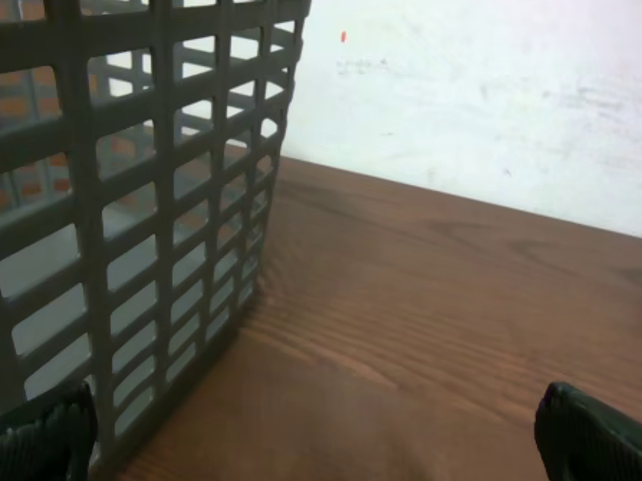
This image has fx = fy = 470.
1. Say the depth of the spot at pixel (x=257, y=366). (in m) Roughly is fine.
0.32
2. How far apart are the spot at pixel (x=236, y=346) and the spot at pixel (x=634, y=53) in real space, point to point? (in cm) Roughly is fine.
49
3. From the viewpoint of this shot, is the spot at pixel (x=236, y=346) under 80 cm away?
Yes.
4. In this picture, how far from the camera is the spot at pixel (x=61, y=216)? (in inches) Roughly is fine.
5
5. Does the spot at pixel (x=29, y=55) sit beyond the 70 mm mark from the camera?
Yes.
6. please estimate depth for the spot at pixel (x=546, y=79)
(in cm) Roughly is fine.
52
